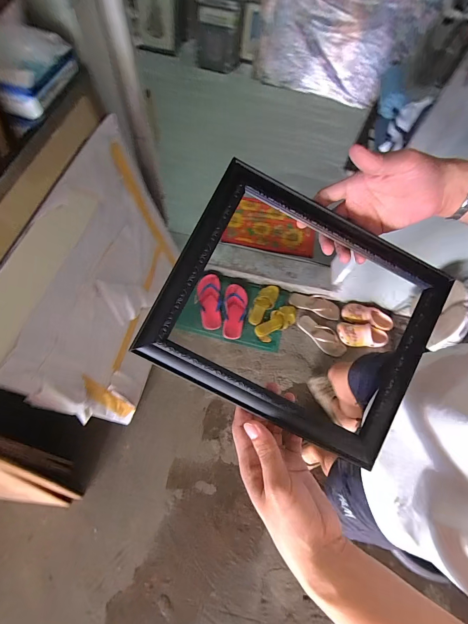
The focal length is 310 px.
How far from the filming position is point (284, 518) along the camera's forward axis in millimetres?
256

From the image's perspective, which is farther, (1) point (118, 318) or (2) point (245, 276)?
(2) point (245, 276)

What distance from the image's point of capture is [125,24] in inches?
34.03

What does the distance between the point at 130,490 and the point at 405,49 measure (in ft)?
9.68

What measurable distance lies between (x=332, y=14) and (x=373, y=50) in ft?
1.08

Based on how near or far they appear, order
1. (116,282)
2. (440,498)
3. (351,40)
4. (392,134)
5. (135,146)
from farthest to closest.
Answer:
(351,40) > (392,134) > (135,146) > (116,282) > (440,498)

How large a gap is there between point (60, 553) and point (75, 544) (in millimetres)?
55

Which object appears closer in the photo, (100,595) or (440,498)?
(440,498)

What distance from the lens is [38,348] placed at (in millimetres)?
777

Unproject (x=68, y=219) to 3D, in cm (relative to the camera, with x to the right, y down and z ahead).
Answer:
(-42.1, -23.6, 78.9)

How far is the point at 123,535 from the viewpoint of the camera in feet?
3.60

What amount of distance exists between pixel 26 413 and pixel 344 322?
1.28 meters

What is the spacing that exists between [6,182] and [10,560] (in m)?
1.22

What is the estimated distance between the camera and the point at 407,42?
1.98 m

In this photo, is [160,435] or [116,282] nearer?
[116,282]

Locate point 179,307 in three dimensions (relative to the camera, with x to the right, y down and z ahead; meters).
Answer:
(-0.056, -0.004, 0.319)

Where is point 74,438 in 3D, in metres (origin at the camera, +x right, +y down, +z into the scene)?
(-0.584, 0.462, 1.132)

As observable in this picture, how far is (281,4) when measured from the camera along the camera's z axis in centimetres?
198.0

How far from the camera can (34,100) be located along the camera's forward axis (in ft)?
2.30

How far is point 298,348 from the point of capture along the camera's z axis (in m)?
1.39

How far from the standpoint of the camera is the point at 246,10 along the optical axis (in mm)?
2122

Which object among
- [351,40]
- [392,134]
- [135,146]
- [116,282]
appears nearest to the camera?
[116,282]

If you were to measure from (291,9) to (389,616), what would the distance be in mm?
2766
